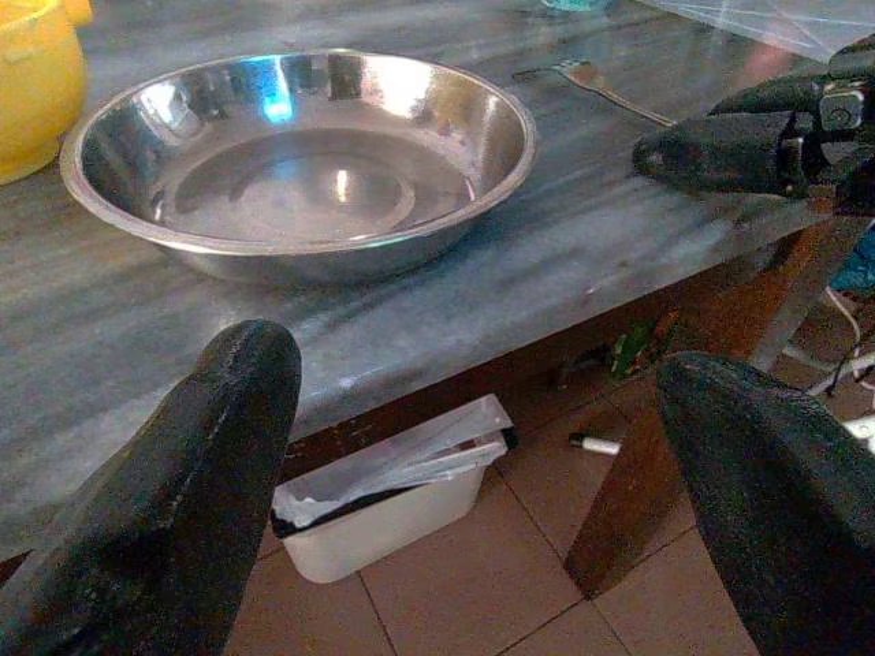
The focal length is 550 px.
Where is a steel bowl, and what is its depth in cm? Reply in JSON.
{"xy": [323, 164], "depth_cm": 23.8}
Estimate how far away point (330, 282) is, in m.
0.170
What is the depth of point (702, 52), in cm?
38.4
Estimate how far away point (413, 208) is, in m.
0.220
